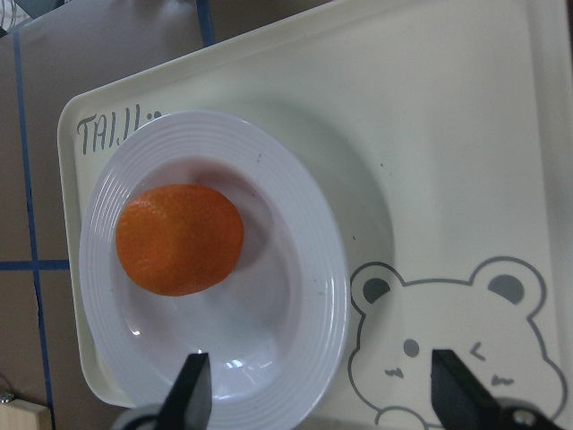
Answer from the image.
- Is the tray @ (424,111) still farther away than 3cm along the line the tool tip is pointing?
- Yes.
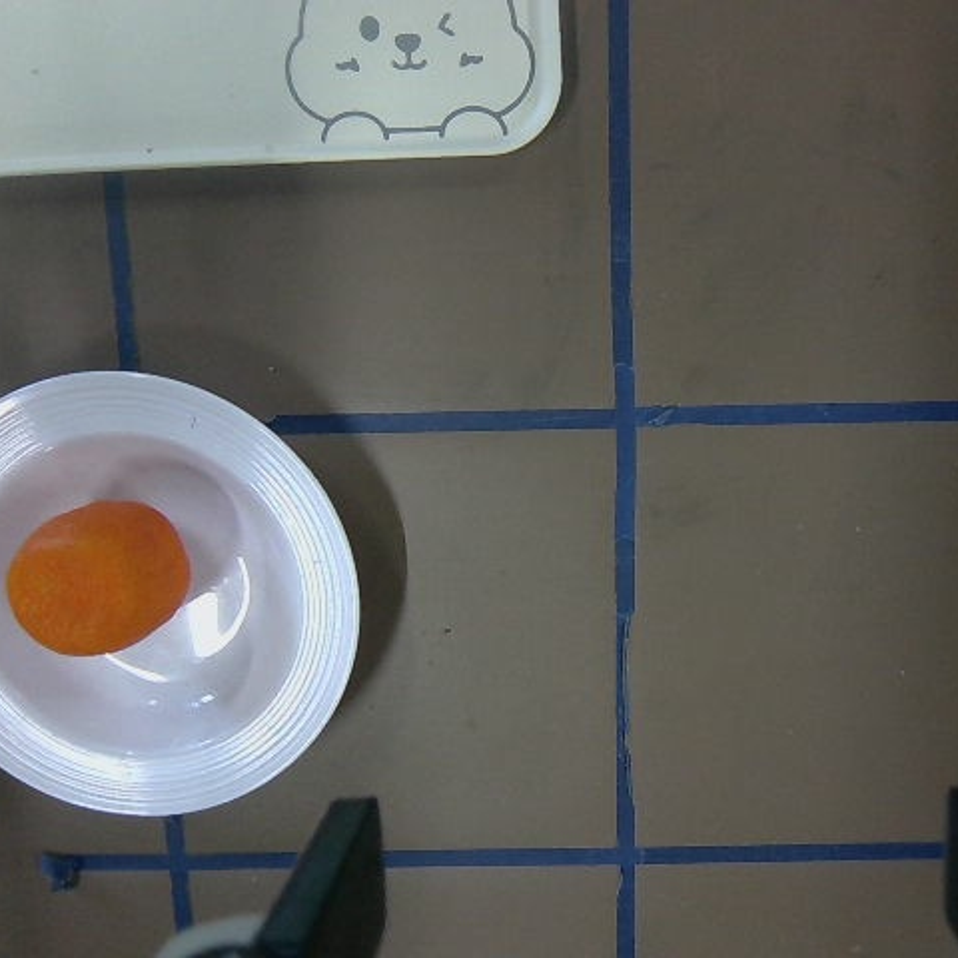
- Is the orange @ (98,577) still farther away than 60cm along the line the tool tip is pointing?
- No.
